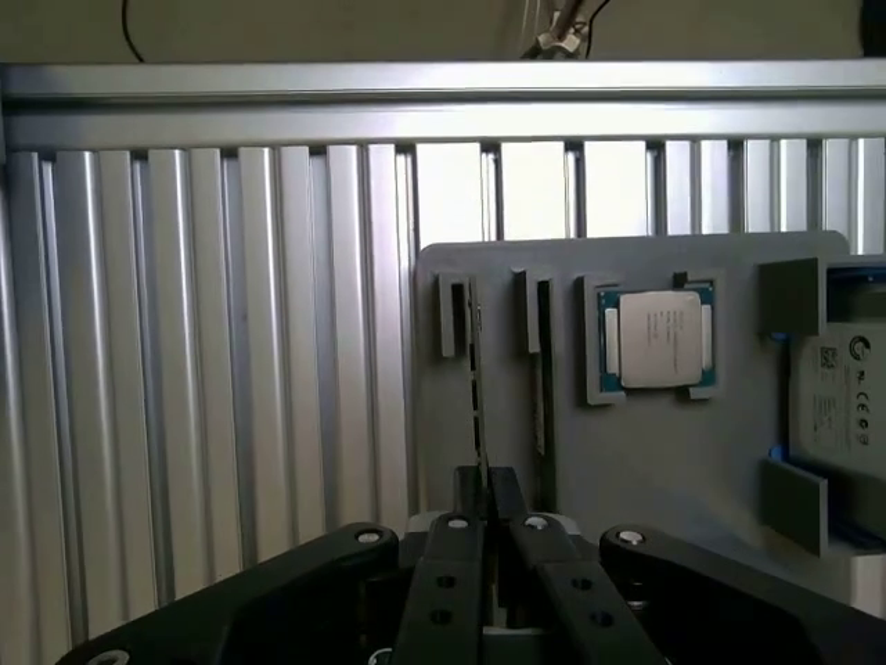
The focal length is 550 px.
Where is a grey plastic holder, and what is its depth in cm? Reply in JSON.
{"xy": [666, 460], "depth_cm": 25.3}
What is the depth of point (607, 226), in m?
0.256
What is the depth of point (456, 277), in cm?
22.9
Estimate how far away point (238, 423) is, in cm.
25.3
